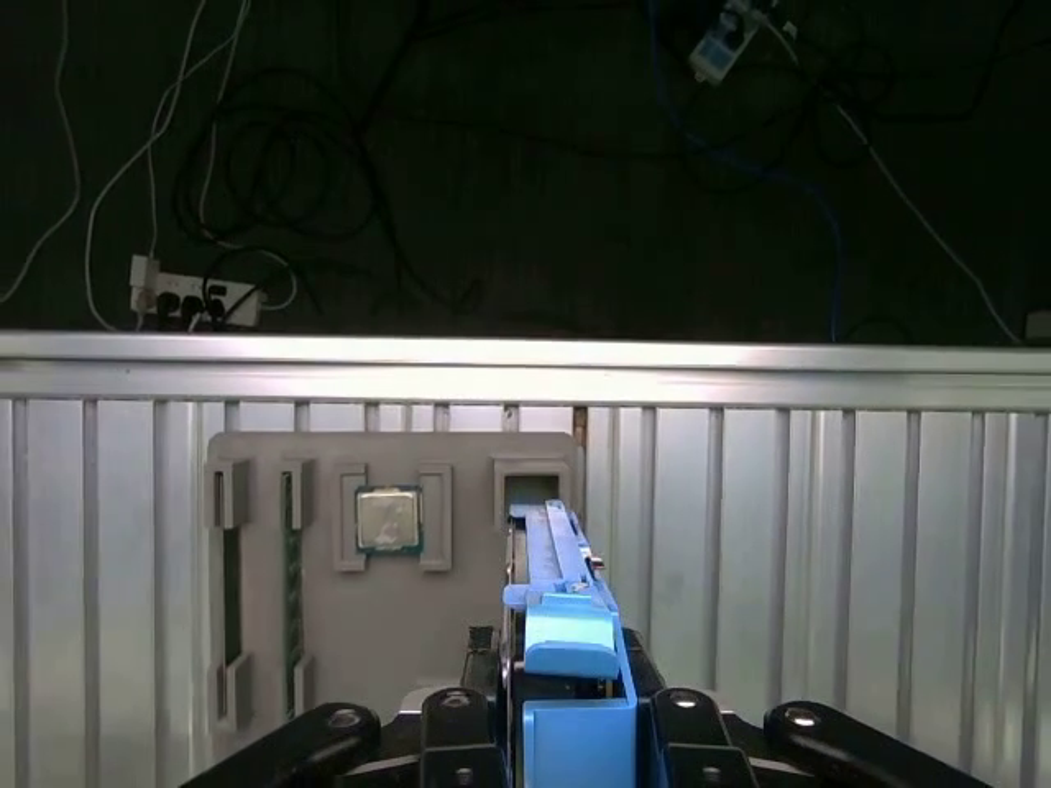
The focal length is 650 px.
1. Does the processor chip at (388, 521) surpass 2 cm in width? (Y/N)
Y
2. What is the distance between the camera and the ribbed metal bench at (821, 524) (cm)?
Maybe 38.4 cm.
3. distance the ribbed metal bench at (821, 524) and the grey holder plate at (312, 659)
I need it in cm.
Approximately 30.5 cm.
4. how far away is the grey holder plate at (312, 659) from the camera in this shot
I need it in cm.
That's 36.3 cm.
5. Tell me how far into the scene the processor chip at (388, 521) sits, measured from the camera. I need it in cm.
Its depth is about 35.2 cm.
